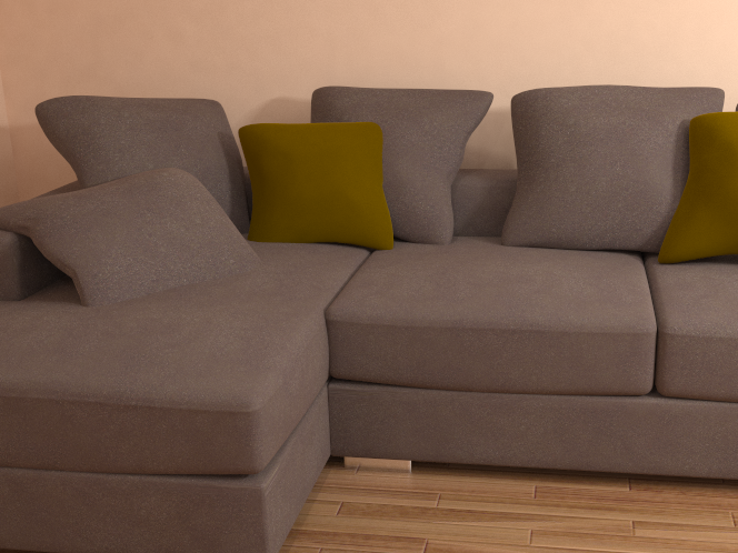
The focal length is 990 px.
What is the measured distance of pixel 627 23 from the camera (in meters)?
3.96

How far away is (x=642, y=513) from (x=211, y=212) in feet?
5.54

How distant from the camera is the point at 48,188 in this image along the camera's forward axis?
4.70m

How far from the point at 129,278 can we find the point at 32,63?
6.33 ft

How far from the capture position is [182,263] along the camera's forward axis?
10.4 ft

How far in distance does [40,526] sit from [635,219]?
215cm

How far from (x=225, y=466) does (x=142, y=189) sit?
3.88 feet

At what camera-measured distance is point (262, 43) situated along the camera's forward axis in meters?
4.29

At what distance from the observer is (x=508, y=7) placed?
4.03m

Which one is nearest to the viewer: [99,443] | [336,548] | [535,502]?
[99,443]

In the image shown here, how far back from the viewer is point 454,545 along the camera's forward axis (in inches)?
107

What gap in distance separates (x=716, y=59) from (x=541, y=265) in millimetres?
1337

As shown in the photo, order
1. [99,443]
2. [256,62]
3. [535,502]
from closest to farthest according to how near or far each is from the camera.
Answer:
[99,443]
[535,502]
[256,62]

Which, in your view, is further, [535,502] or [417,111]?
[417,111]

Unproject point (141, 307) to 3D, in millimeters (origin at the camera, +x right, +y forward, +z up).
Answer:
(-673, 2954, -91)

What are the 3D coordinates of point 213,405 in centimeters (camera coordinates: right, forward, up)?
(-38, 244, -32)

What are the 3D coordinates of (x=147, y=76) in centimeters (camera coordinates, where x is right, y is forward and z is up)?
(-98, 444, 89)

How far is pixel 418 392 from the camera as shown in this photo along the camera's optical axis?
3.02 meters

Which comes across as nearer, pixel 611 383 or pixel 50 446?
pixel 50 446

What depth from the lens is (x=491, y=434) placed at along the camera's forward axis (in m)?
3.01

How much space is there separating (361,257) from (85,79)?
1.74 m

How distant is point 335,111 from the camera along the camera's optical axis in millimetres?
3926

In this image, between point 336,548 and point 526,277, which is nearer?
point 336,548
